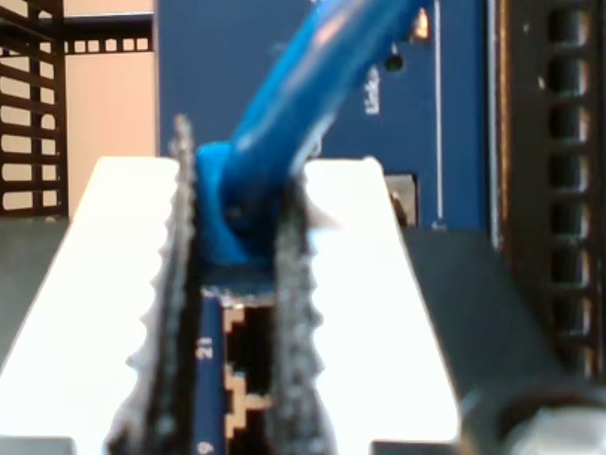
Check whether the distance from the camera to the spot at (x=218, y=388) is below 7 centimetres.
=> no
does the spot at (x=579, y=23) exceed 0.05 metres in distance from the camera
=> yes
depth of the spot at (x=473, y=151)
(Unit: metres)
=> 0.121 metres.
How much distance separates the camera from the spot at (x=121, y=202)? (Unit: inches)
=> Depth: 3.8 inches.
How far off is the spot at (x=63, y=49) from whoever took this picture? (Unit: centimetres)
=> 58.8 centimetres, roughly.
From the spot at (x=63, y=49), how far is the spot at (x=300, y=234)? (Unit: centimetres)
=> Looks like 53.4 centimetres.
